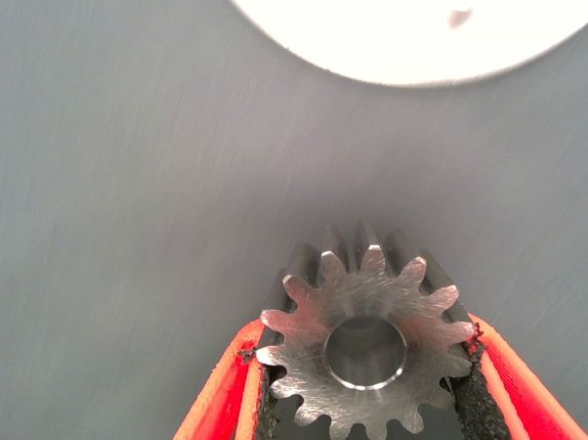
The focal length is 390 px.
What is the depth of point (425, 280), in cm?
7.6
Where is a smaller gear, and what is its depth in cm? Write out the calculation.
Location: (366, 345)
Endpoints: (326, 414), (415, 252)
Apparent size = √((415 - 326)² + (414 - 252)²) = 185 px
Actual size ≈ 3.6 cm
Distance from the camera = focal length × actual size / apparent size = 390 × 3.6 / 185 = 7.6 cm
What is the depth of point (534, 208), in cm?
12.1
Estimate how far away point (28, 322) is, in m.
0.126
